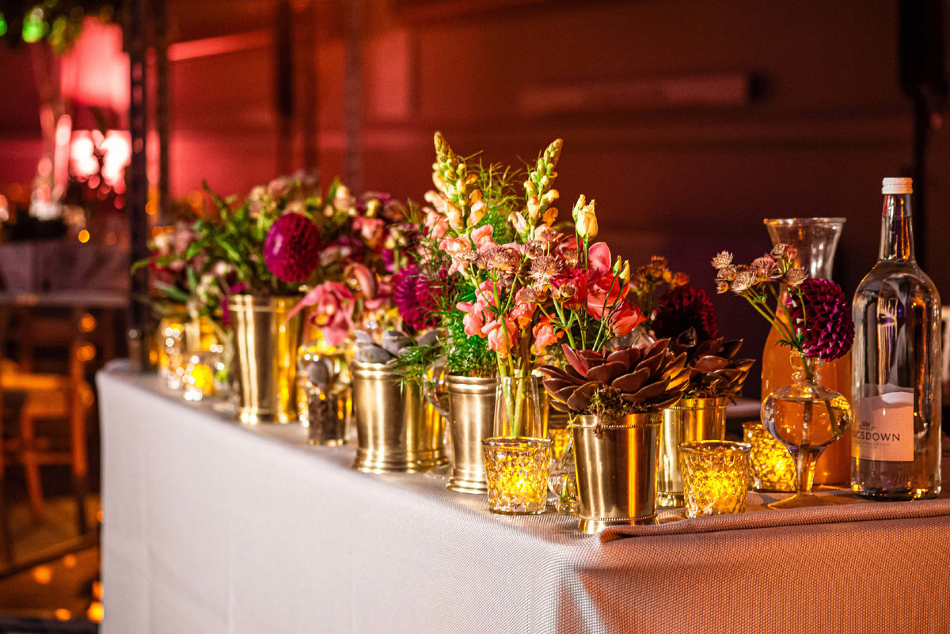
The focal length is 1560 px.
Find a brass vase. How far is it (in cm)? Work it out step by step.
Pixel: (265, 357)
Edge pixels: (262, 297), (267, 422)
Apparent span = sqrt((267 - 262)^2 + (422 - 297)^2) = 125 px
Actual span ≈ 16.2 cm
Depth = focal length * actual span / apparent span = 1560 * 16.2 / 125 = 202.2 cm
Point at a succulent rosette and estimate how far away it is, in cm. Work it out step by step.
Pixel: (618, 381)
Edge pixels: (545, 386), (689, 373)
Apparent span = sqrt((689 - 545)^2 + (386 - 373)^2) = 145 px
Actual span ≈ 12.8 cm
Depth = focal length * actual span / apparent span = 1560 * 12.8 / 145 = 137.7 cm
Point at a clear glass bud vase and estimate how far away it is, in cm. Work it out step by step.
Pixel: (806, 423)
Edge pixels: (802, 505), (807, 357)
Apparent span = sqrt((807 - 802)^2 + (505 - 357)^2) = 148 px
Actual span ≈ 14.0 cm
Depth = focal length * actual span / apparent span = 1560 * 14.0 / 148 = 147.6 cm
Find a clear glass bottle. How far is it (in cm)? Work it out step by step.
Pixel: (897, 366)
Edge pixels: (897, 179), (897, 497)
Apparent span = 497 - 179 = 318 px
Actual span ≈ 29.9 cm
Depth = focal length * actual span / apparent span = 1560 * 29.9 / 318 = 146.7 cm
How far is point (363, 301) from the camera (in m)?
1.902
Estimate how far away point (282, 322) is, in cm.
201.8
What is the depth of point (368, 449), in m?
1.691
